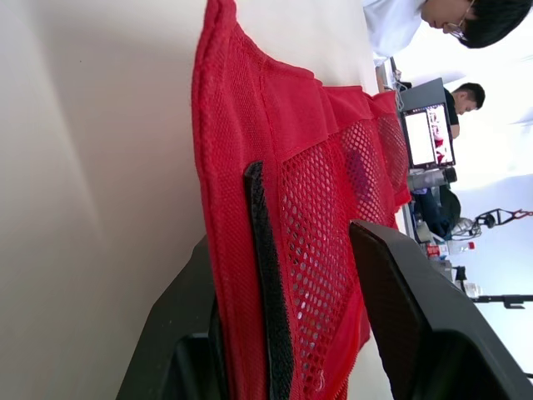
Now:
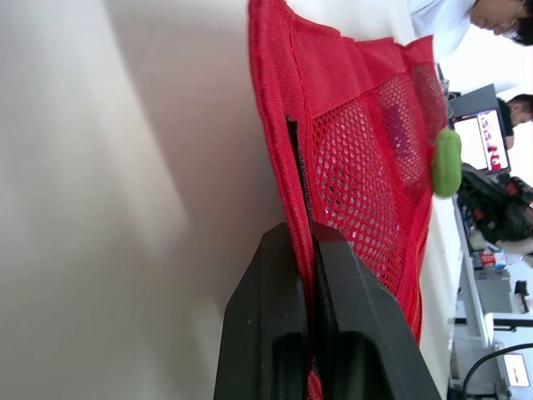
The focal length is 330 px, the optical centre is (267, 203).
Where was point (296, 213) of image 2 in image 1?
moved
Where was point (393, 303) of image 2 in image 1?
on the gripper
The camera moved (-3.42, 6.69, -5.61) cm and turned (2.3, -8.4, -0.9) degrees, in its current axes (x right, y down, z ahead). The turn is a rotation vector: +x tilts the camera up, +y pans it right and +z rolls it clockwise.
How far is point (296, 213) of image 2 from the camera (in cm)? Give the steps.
Same point in image 1: it moved, so can't triangulate
Depth ~ 7.1 cm
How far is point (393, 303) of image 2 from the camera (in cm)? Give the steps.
Same point in image 1: it moves with the camera, so can't triangulate
Depth ~ 6.3 cm
